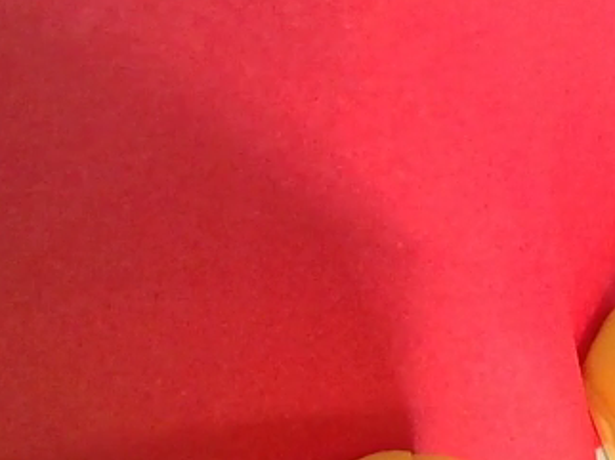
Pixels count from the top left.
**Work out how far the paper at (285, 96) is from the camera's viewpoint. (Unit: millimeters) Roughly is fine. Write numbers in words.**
seventy-five millimetres

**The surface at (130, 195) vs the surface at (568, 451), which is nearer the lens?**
the surface at (130, 195)

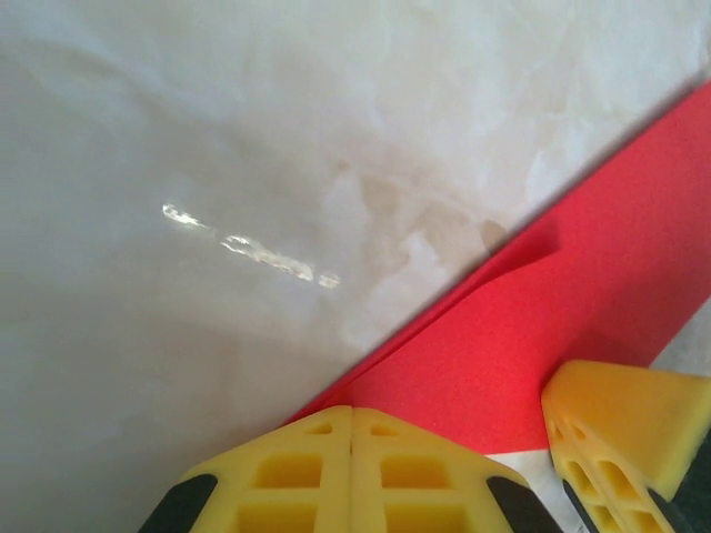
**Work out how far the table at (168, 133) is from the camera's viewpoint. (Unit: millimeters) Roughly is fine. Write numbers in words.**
sixty-eight millimetres

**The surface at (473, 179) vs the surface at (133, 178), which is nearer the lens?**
the surface at (133, 178)

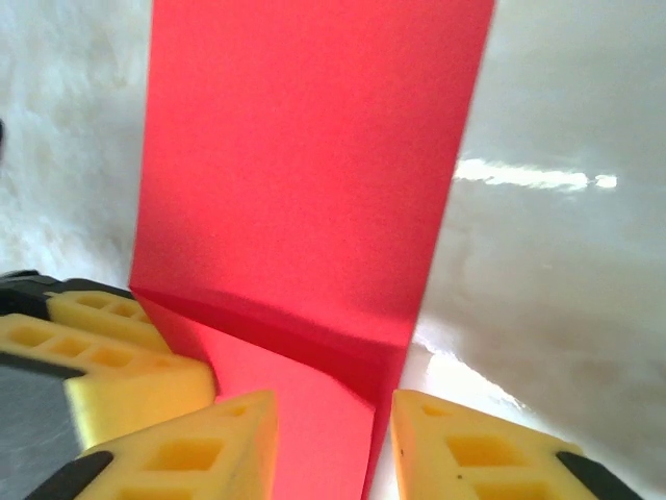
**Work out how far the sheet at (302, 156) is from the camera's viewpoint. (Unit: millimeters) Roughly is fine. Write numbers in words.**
one hundred seventeen millimetres

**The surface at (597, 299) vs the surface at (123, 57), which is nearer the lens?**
the surface at (597, 299)

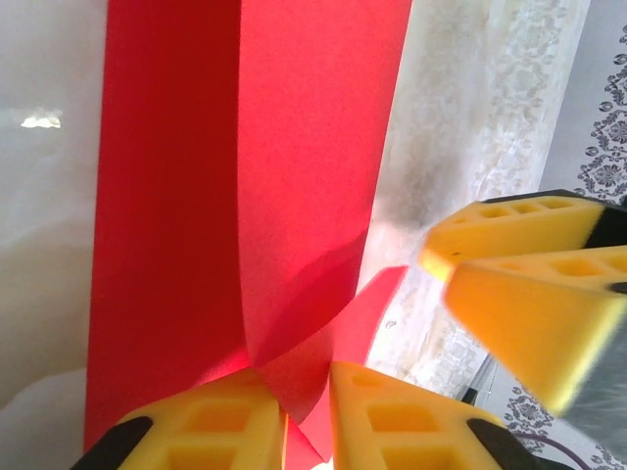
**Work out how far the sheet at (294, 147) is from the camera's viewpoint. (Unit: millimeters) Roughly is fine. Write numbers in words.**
ninety-seven millimetres

